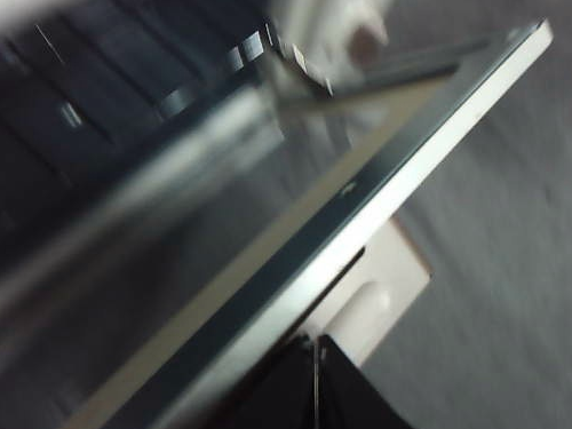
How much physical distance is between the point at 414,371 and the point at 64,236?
205 millimetres

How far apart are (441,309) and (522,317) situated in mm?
53

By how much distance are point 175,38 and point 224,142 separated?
65 mm

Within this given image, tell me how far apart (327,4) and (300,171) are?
11.4cm

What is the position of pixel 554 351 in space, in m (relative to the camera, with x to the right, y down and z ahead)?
(0.163, 0.084, 0.307)

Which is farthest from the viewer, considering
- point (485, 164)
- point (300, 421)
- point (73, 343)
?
point (485, 164)

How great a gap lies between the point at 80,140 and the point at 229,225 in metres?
0.092

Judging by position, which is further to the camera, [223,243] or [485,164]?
[485,164]

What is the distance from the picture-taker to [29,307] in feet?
0.890

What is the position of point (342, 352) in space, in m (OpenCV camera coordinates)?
(0.012, 0.029, 0.106)

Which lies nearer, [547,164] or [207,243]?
[207,243]

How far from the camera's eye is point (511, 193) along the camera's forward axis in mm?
342

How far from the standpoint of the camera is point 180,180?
0.307 m

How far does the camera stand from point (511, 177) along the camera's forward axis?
34.7 centimetres

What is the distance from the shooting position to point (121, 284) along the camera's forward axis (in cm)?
28.3

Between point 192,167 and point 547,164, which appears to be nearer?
point 192,167

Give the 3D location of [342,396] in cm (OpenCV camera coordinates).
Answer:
(1.0, 3.1, 8.7)

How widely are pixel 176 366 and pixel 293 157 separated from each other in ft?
0.781

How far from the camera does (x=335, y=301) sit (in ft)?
0.415

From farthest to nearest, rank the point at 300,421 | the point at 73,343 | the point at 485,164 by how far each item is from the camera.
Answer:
the point at 485,164
the point at 73,343
the point at 300,421

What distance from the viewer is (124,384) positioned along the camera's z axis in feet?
0.378

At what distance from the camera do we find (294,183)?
1.053 ft

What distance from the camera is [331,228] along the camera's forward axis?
10.3 cm
